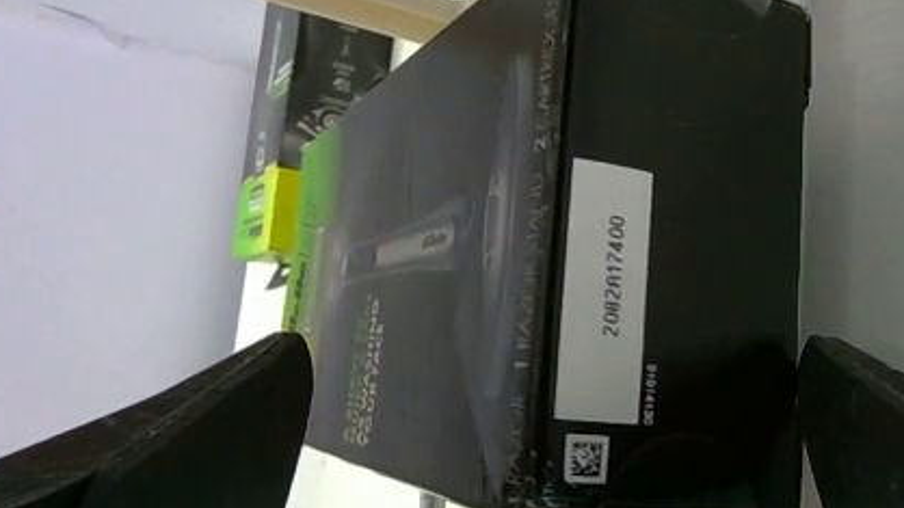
**what sideways move puts the gripper in line with the box near (541, 299) (centimeters)?**
0.1 centimeters to the right.

